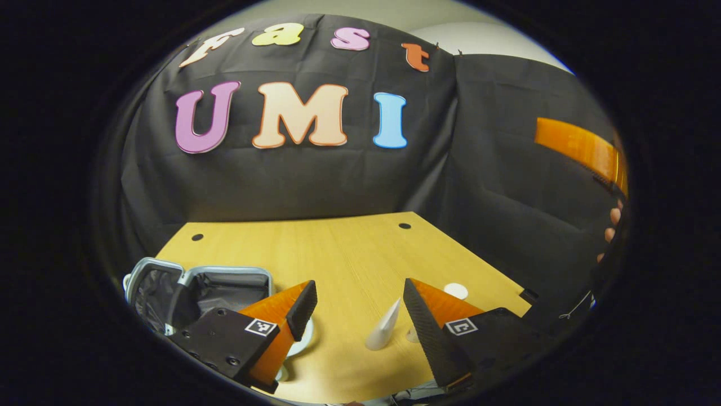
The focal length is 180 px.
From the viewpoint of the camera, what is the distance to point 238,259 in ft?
1.33

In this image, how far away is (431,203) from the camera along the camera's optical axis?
881 millimetres

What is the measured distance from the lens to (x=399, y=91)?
62.1 cm

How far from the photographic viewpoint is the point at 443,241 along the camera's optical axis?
59.2 centimetres

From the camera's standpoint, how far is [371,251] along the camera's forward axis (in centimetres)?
51.8

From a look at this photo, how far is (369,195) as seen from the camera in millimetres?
779

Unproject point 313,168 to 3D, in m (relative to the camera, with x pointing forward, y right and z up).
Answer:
(0.641, -0.172, 0.160)

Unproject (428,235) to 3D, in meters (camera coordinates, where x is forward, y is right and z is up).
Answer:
(0.626, 0.254, -0.120)

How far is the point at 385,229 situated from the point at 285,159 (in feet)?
1.53

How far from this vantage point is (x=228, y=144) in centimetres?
47.0

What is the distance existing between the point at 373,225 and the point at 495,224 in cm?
61.9

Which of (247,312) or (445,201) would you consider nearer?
(247,312)

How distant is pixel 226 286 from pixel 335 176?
0.56m

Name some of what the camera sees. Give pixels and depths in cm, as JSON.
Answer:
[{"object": "pale wooden worktop", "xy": [350, 248], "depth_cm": 52.5}]

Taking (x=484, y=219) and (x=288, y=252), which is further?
(x=484, y=219)

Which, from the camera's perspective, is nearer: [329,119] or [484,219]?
[329,119]

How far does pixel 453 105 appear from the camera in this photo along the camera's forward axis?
0.72 metres

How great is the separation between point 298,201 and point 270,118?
0.37 m
